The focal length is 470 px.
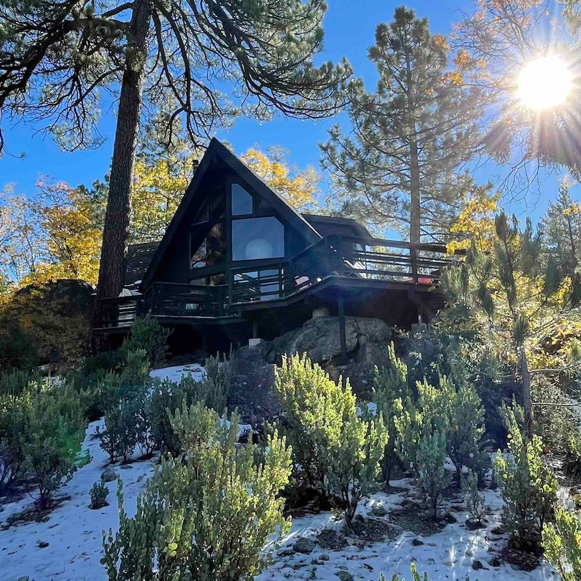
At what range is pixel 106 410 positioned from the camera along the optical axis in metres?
6.99

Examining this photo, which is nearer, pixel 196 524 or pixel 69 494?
pixel 196 524

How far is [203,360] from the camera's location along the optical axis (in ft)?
44.7

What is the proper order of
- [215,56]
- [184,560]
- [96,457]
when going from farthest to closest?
1. [215,56]
2. [96,457]
3. [184,560]

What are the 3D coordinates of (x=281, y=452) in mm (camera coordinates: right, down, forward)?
(-72, 1242, 3561)

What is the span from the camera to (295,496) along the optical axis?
5.00 m

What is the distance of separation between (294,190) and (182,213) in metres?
14.0

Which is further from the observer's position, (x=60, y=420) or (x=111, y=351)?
(x=111, y=351)

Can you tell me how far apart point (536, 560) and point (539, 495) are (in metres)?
0.50

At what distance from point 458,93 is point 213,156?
9341mm

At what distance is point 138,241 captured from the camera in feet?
94.7

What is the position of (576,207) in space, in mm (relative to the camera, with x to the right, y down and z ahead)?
(6541, -1891, 10734)

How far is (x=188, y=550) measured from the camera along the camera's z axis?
271 centimetres

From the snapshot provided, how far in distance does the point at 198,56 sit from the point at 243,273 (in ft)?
28.0

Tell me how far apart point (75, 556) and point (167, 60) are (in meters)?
17.8

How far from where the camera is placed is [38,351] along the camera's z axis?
13914 millimetres

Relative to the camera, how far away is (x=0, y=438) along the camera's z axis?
630cm

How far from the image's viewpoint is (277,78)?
1463 centimetres

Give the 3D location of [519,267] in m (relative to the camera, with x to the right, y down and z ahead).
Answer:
(2.56, -0.25, 5.23)

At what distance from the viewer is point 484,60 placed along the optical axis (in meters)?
11.6

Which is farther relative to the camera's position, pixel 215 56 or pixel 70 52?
pixel 215 56

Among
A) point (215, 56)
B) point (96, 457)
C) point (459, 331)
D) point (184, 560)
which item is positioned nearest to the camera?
point (184, 560)

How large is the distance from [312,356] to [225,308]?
13.2 ft
